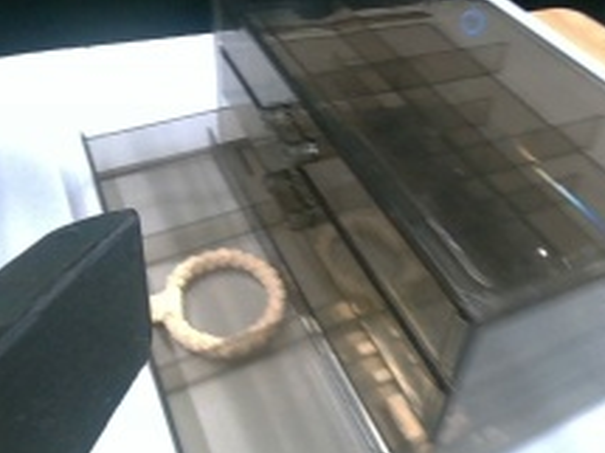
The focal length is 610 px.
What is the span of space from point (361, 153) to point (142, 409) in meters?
0.14

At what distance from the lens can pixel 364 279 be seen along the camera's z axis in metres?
0.22

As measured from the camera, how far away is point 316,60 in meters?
0.31

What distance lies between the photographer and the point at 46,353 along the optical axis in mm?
67

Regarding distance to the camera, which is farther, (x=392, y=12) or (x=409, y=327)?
(x=392, y=12)

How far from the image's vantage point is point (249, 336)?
26.9cm

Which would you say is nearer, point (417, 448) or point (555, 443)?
point (417, 448)

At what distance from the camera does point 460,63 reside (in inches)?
11.82

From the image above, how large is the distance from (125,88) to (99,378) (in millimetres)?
376

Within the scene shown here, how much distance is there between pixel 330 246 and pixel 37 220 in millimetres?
173

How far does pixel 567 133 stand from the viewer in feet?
0.85

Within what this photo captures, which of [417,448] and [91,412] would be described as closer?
[91,412]

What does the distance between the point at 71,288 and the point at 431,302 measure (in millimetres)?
123

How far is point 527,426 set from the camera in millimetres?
228

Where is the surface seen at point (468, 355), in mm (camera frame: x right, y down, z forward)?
(45, 35, 165)

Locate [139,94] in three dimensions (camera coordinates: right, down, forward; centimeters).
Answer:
(-10.8, -8.9, 41.9)

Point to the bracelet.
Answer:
(220, 305)

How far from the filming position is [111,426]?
247mm
